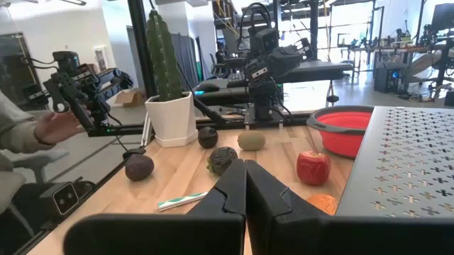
Q1. Check whether the width of the dark fruit at <139, 163> is under 30 mm. Return JSON.
A1. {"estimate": false}

Q2. I'd like to know the width of the olive-green fruit at <251, 138>. Measure in mm. Return JSON.
A2. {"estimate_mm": 68}

